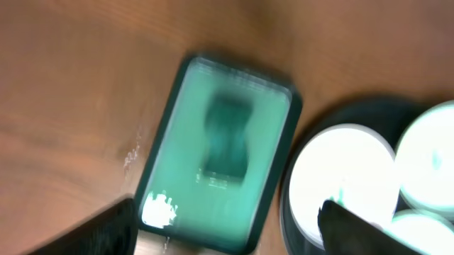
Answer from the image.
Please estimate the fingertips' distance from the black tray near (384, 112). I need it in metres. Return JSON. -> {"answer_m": 0.400}
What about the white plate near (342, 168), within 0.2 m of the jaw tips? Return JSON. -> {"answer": false}
